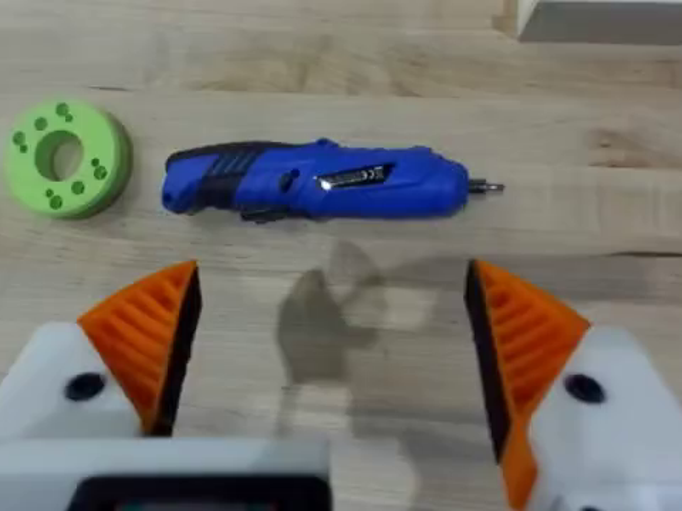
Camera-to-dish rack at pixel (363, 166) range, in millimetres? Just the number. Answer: No dish rack in this image
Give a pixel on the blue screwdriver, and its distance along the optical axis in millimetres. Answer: (316, 182), 330 mm
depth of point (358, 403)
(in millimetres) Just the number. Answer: 358
